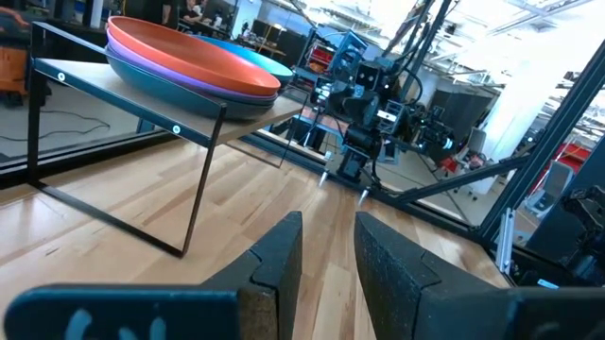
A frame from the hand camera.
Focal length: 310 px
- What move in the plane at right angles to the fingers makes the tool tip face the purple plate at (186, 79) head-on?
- 13.8 cm to the left, then 3.7 cm up.
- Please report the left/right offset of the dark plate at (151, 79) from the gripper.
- 17.1 cm to the left.
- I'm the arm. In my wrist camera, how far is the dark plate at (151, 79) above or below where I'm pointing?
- 3.8 cm up.
